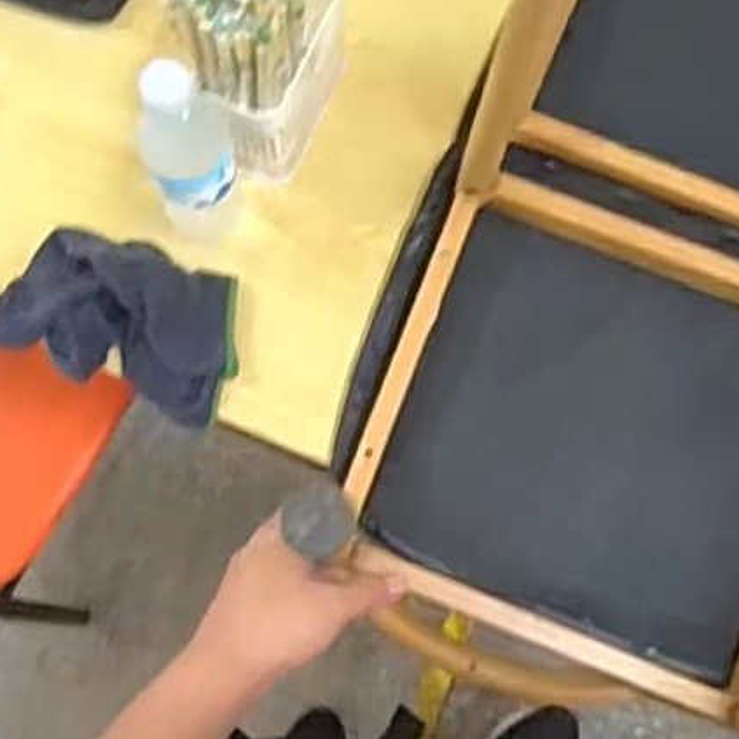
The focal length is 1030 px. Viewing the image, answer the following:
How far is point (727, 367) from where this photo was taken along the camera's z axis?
778mm

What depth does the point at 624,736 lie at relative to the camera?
55.83 inches

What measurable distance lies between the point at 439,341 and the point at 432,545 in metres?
0.153

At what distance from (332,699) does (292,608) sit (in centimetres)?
89.8

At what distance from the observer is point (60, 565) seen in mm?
1410

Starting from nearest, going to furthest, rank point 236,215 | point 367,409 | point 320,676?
point 367,409, point 236,215, point 320,676

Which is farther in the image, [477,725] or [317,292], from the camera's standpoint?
[477,725]

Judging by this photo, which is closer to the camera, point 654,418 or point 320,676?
point 654,418

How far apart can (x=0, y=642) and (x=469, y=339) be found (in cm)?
94.1

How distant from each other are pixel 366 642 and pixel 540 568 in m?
0.695

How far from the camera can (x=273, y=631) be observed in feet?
1.844

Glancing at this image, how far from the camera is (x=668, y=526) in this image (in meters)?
0.775

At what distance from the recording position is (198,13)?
645mm

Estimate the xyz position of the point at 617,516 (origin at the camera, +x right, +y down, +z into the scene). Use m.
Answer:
(0.185, 0.110, 0.778)

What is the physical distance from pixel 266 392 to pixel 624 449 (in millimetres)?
280

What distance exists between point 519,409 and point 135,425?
0.828 metres

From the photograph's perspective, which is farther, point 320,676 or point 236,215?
point 320,676

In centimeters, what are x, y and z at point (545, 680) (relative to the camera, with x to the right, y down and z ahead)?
(16.5, 29.1, 97.6)

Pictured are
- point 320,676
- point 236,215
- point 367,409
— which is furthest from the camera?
point 320,676

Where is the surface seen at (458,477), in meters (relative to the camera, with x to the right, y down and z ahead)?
(0.067, 0.082, 0.781)

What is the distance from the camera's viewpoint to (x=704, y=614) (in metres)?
0.764

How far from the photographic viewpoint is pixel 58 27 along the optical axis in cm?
86.5

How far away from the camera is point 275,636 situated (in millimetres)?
561
